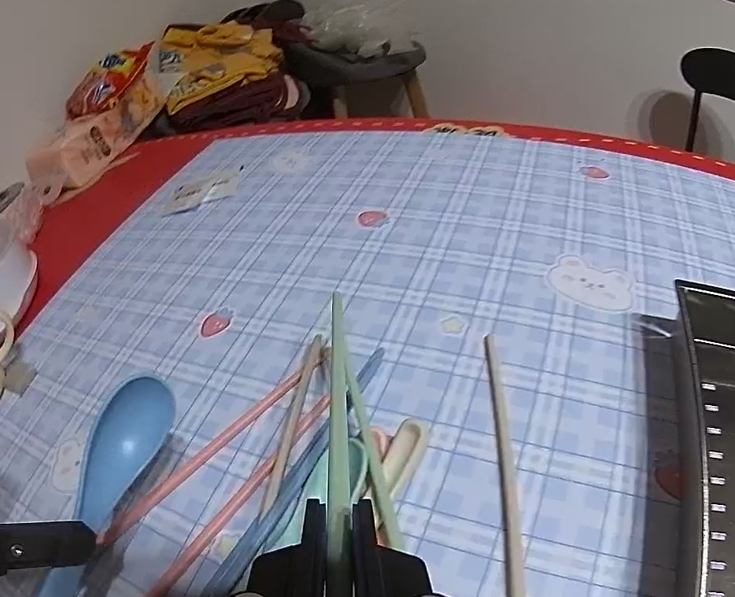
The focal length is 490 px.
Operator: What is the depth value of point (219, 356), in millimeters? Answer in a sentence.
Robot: The z-distance from the camera to point (219, 356) is 326 mm.
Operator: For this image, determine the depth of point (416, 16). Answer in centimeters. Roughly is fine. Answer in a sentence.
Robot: In camera coordinates, point (416, 16) has a depth of 110 cm.
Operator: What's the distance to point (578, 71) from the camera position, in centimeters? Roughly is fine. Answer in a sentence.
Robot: Point (578, 71) sits 105 cm from the camera.
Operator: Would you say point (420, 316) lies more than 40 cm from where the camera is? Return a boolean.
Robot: False
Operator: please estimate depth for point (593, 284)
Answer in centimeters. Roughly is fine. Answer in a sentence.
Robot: The estimated depth of point (593, 284) from the camera is 32 cm.
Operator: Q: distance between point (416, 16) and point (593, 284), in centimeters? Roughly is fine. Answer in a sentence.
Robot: Point (593, 284) lies at a distance from point (416, 16) of about 107 cm.
